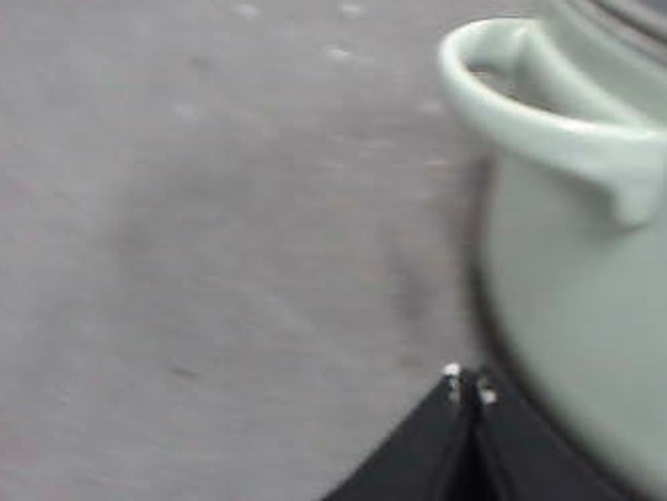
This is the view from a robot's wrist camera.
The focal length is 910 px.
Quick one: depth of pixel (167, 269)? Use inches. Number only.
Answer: 14.0
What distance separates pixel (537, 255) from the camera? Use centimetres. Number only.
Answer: 25.2
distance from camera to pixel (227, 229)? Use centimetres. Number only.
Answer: 37.6
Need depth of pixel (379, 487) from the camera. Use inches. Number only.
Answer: 3.7
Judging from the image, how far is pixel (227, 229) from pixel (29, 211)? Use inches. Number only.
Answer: 3.1
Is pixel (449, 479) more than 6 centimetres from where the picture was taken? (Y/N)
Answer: Y.
